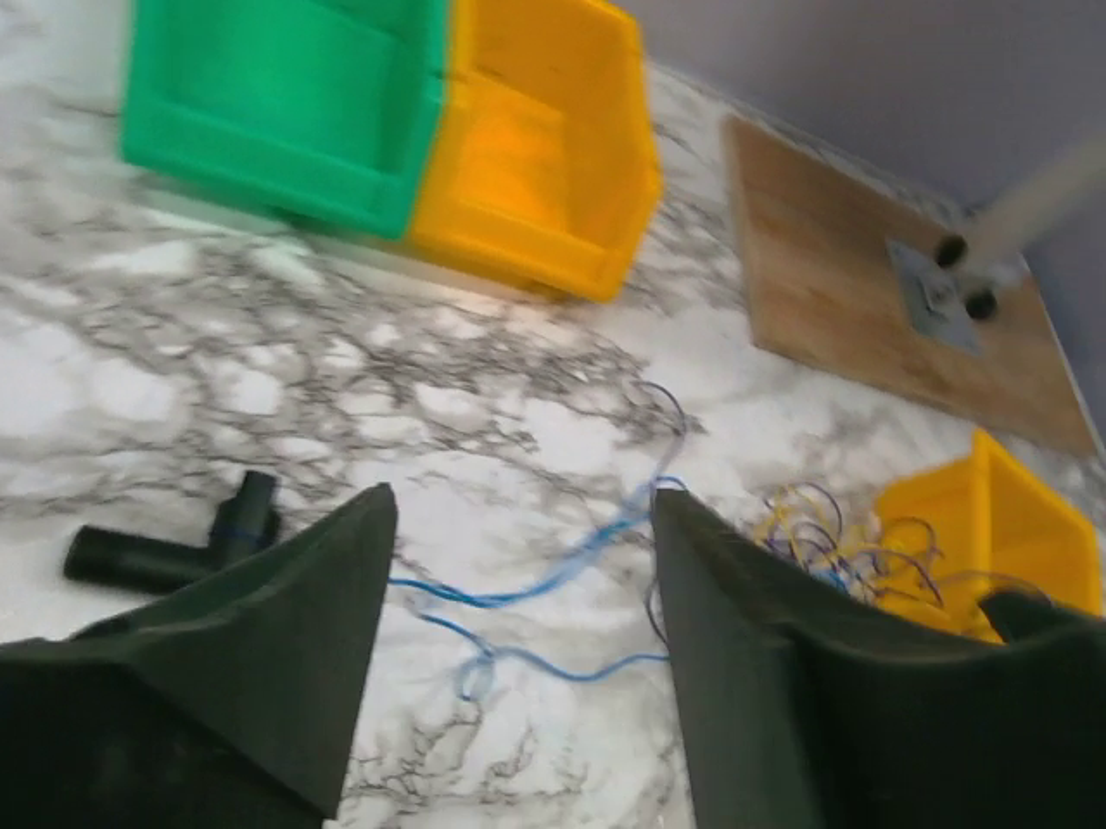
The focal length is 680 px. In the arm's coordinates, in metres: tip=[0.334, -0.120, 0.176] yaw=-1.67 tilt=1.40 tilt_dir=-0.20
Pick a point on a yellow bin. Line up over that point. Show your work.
Yellow bin: pixel (543, 173)
Spot straight below the gripper: (344, 633)
Error right in the image ≈ 0.079 m
Error up in the image ≈ 0.288 m
Image right, in the arm's axes = (cos(yaw), sin(yaw)) = (cos(-1.67), sin(-1.67)) = (-0.099, -0.995)
Image up, in the arm's axes = (-sin(yaw), cos(yaw)) = (0.995, -0.099)
Move = error right × image right + error up × image up = 0.079 × (-0.099, -0.995) + 0.288 × (0.995, -0.099) = (0.279, -0.107) m
Target = tip + move = (0.334, -0.120) + (0.279, -0.107) = (0.613, -0.227) m
Distance to move = √(0.279² + (-0.107)²) = 0.299 m
Lined up to begin with (within 0.02 m)? 0.299 ≥ 0.02, so no
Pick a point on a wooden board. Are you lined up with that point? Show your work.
Wooden board: pixel (826, 310)
Spot straight below the gripper: (344, 633)
Error right in the image ≈ 0.321 m
Error up in the image ≈ 0.267 m
Image right, in the arm's axes = (cos(yaw), sin(yaw)) = (cos(-1.67), sin(-1.67)) = (-0.099, -0.995)
Image up, in the arm's axes = (-sin(yaw), cos(yaw)) = (0.995, -0.099)
Move = error right × image right + error up × image up = 0.321 × (-0.099, -0.995) + 0.267 × (0.995, -0.099) = (0.234, -0.346) m
Target = tip + move = (0.334, -0.120) + (0.234, -0.346) = (0.568, -0.466) m
Distance to move = √(0.234² + (-0.346)²) = 0.418 m
Lined up (within 0.02 m)? 0.418 ≥ 0.02, so no
